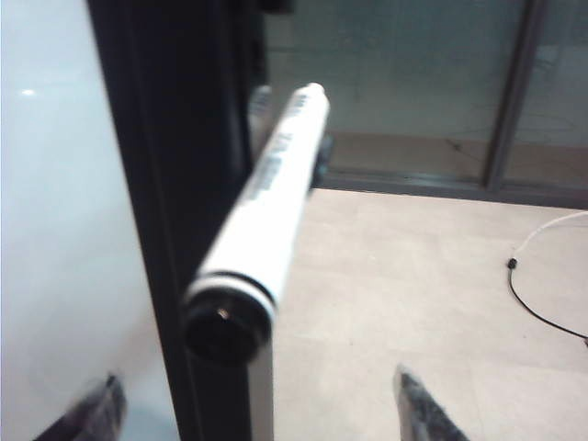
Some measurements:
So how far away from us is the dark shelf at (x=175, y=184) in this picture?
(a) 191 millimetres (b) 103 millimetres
b

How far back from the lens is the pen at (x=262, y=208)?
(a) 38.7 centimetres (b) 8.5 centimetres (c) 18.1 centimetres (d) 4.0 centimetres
b

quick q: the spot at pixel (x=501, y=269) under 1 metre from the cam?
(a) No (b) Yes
a

